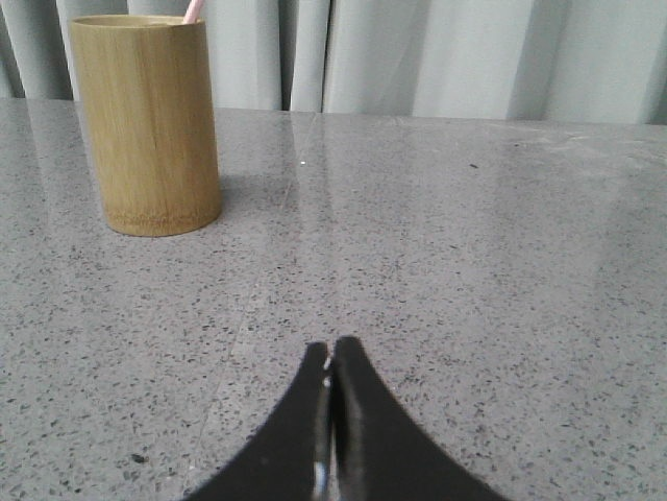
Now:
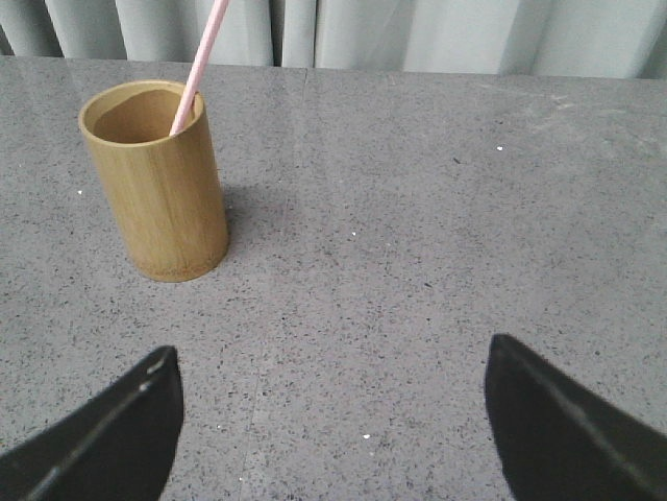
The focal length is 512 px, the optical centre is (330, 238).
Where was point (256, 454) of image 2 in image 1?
[233, 385]
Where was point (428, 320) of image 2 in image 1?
[458, 274]
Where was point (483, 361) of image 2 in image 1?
[532, 308]
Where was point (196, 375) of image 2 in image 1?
[163, 310]
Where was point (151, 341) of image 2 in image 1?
[112, 281]
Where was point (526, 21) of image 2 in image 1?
[531, 66]
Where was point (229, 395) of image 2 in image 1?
[204, 328]
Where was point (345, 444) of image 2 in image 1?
hidden
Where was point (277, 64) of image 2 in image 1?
[285, 109]
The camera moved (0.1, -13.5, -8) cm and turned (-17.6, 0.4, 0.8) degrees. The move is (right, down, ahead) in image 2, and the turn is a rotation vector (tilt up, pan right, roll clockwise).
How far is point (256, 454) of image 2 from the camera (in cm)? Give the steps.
In image 1: (233, 385)
Lens distortion: small
With the camera's turn undone = (233, 385) rotated by (17.6, -0.4, -0.8) degrees = (234, 225)
Parallax in y = 225 - 454 = -229 px
Pixels from centre = 225 - 238 = -13 px
Depth = (focal length · move down - pixels from centre · move ahead) / parallax = (512 · (-13.5) - (-13) · (-8)) / (-229) = (-6912 - 104) / (-229) = -7016 / (-229) = 30.6 cm
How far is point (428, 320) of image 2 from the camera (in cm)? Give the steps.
In image 1: (458, 274)
Lens distortion: small
With the camera's turn undone = (458, 274) rotated by (17.6, -0.4, -0.8) degrees = (457, 113)
Parallax in y = 113 - 320 = -207 px
Pixels from centre = 113 - 238 = -125 px
Depth = (focal length · move down - pixels from centre · move ahead) / parallax = (512 · (-13.5) - (-125) · (-8)) / (-207) = (-6912 - 1000) / (-207) = -7912 / (-207) = 38.2 cm
